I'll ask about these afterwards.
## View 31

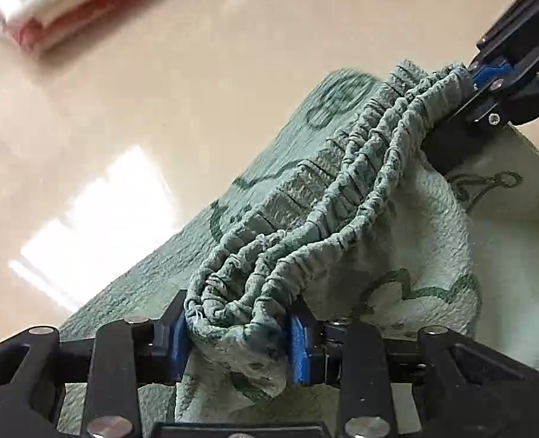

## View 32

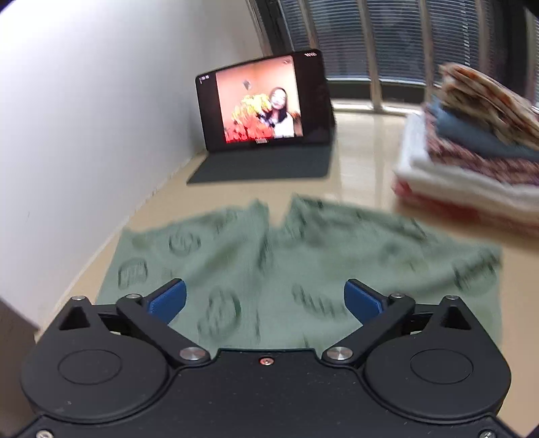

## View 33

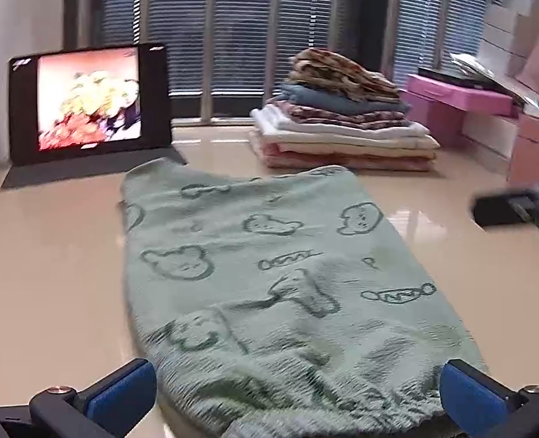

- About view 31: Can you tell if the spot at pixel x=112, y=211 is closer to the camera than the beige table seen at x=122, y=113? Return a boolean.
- True
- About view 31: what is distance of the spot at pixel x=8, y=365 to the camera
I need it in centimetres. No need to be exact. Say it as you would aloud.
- Eight centimetres
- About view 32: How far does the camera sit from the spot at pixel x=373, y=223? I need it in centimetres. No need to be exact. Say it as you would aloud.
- Thirty centimetres
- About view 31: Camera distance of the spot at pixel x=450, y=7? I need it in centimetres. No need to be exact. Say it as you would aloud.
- Thirty-one centimetres
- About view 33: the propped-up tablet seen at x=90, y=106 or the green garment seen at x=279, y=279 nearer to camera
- The green garment
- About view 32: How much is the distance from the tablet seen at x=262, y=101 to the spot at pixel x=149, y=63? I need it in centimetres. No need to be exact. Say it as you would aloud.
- Twenty-seven centimetres
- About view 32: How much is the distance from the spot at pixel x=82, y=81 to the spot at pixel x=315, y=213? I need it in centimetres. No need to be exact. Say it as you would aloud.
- Forty-seven centimetres
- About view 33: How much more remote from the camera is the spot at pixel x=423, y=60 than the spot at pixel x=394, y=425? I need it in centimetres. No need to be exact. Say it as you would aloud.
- Eighty centimetres
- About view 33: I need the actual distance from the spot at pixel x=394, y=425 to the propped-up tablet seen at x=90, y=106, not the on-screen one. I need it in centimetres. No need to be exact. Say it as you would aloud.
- Sixty-nine centimetres
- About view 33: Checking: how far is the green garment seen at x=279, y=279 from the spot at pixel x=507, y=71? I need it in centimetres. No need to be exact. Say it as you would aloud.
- Seventy-five centimetres
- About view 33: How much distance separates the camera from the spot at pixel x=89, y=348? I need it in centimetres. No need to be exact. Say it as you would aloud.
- Twenty-eight centimetres
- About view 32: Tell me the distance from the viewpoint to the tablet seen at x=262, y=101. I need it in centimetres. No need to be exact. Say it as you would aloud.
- Forty-seven centimetres
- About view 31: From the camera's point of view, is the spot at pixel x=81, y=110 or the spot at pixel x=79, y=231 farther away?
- The spot at pixel x=81, y=110
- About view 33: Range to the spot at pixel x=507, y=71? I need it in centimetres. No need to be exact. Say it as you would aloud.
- Seventy-nine centimetres
